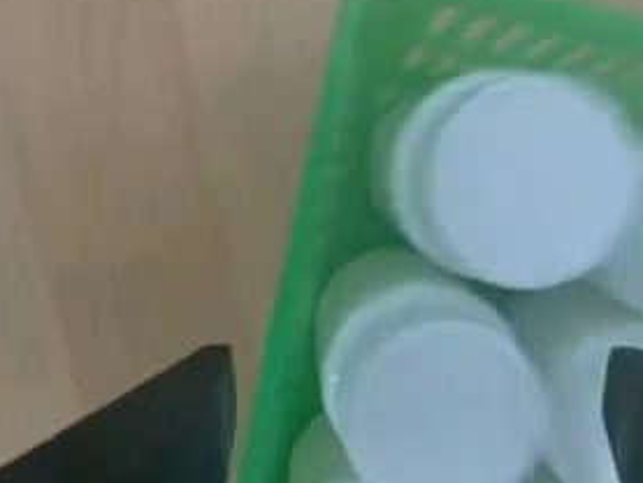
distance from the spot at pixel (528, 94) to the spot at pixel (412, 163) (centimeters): 2
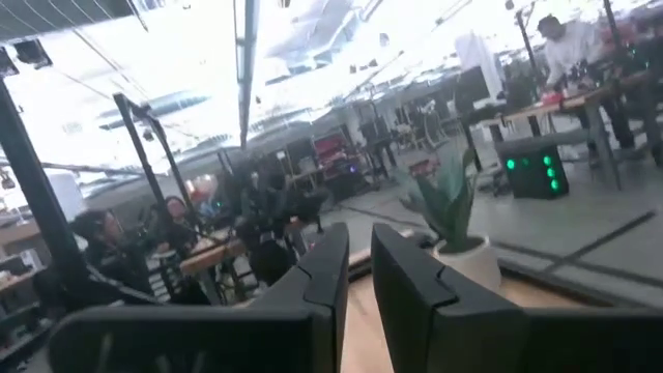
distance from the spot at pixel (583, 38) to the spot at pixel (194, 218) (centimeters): 383
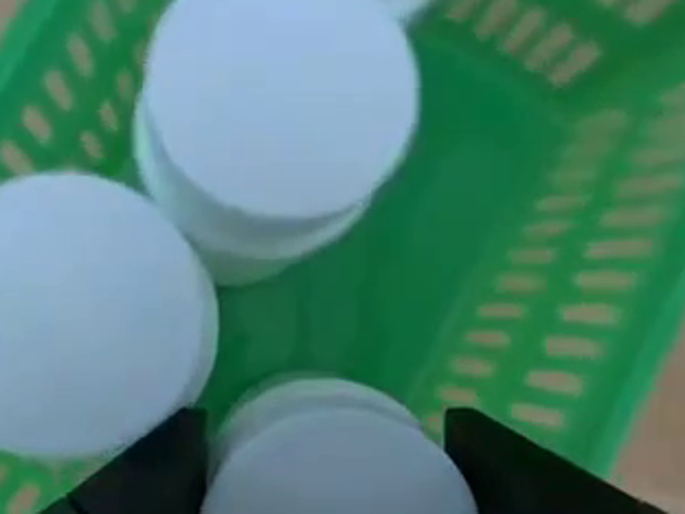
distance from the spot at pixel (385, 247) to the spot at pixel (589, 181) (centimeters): 5
